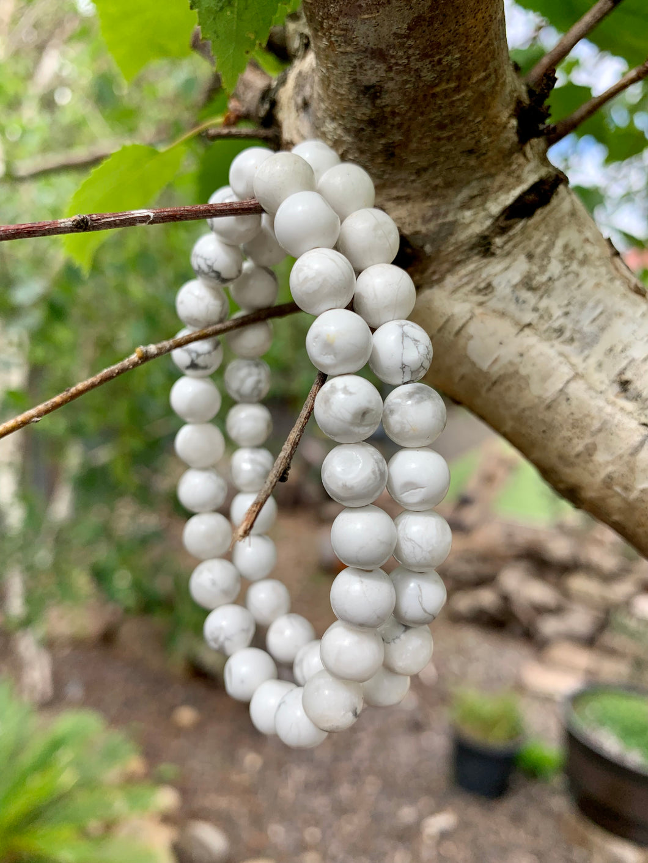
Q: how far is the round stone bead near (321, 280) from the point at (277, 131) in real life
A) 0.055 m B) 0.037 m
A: B
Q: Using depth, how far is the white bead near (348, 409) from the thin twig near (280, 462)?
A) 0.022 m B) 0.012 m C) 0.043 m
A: B
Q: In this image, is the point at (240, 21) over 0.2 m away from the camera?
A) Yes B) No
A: B
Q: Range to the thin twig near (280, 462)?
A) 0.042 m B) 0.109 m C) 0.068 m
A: B
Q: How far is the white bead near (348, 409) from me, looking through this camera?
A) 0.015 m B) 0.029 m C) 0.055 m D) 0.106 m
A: D
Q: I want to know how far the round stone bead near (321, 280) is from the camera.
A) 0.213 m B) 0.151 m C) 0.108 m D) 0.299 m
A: C
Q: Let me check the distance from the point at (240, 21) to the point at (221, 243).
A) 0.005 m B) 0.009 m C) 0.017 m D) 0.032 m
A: D
